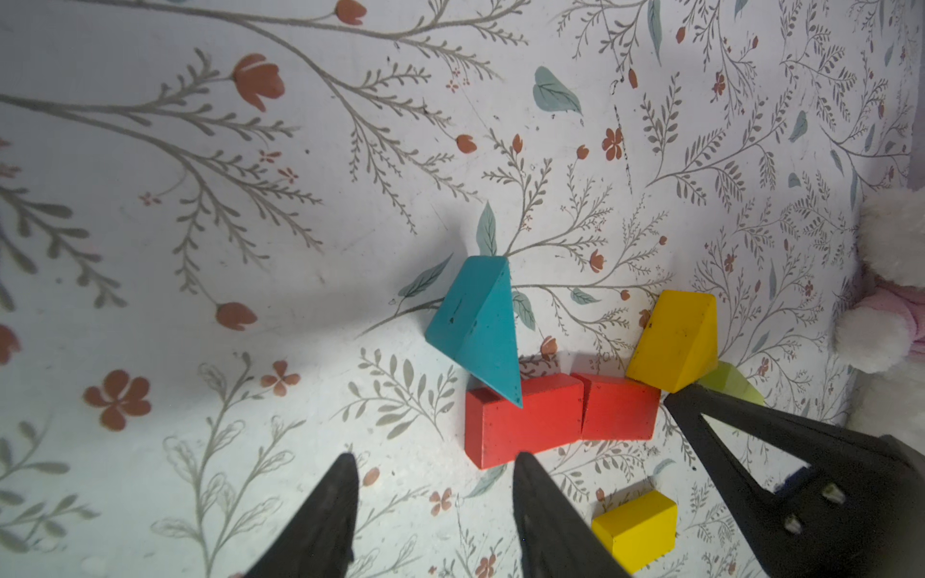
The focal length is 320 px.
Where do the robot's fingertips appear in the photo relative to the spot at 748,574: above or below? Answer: The robot's fingertips appear above the spot at 748,574 in the photo.
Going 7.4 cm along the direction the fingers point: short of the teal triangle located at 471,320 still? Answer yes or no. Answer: no
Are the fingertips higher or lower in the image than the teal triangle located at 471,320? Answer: In the image, the fingertips appear lower than the teal triangle located at 471,320.
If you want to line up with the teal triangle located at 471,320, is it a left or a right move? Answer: Going by the photo, right.
